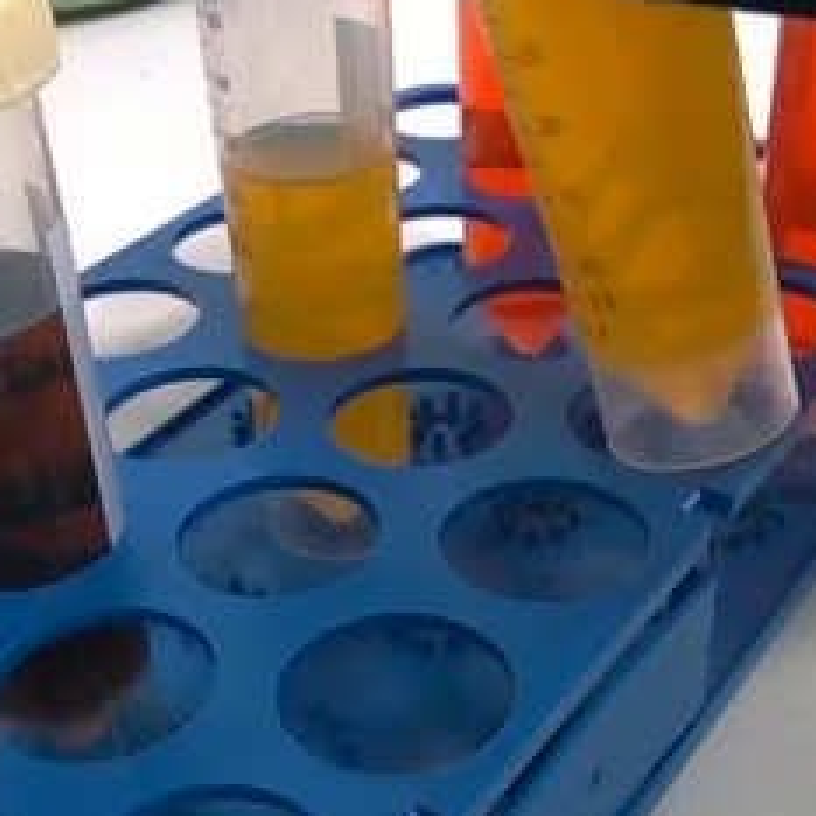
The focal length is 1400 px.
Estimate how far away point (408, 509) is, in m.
0.19
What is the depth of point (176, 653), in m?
0.18
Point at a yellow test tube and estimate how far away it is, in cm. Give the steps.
Pixel: (628, 106)
Endpoints: (538, 195), (746, 132)
Apparent span = √((746 - 538)² + (195 - 132)²) = 217 px
Physical span ≈ 2.7 cm
Distance from the camera = focal length · physical span / apparent span = 1400 · 2.7 / 217 = 17.4 cm
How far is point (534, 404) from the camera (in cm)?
21.0
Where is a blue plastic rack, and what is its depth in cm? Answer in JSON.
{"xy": [379, 649], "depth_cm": 17.4}
